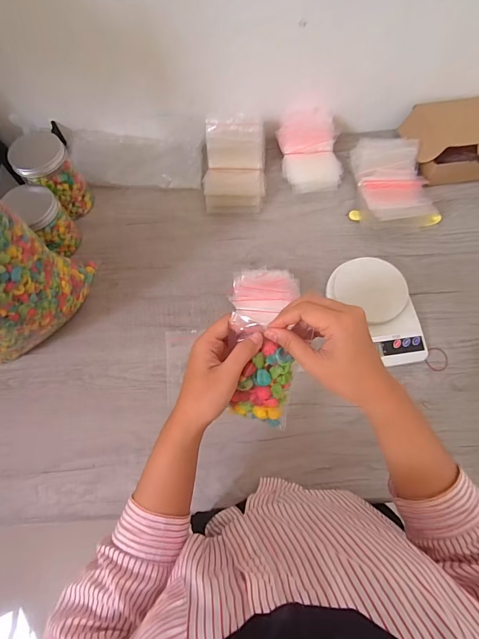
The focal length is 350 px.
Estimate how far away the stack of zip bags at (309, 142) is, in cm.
68.2
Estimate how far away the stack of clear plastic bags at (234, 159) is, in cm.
67.2
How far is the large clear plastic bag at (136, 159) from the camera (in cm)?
70.8
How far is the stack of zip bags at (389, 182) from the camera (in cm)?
64.8
